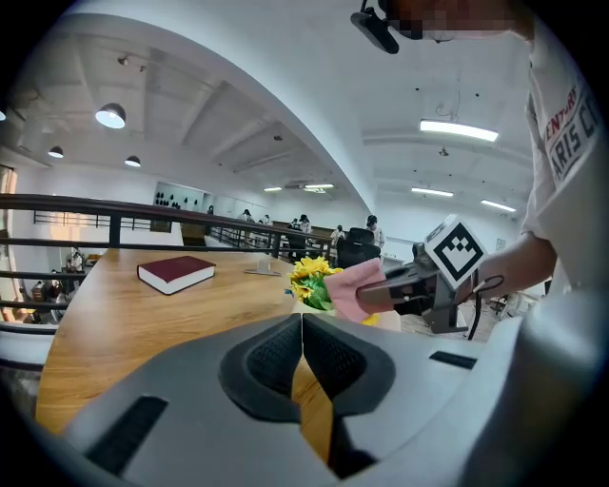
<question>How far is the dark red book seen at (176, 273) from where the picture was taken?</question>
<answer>33 cm.</answer>
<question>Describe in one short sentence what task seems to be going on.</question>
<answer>Someone is using a hand-held gripper to handle a pink cloth next to some yellow flowers.</answer>
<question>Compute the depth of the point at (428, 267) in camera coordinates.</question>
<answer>15 cm.</answer>
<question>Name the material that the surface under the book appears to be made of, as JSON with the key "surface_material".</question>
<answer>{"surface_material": "wood"}</answer>
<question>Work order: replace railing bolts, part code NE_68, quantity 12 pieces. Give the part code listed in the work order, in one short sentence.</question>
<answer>The part code listed is NE_68.</answer>
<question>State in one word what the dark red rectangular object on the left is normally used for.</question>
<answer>Reading</answer>
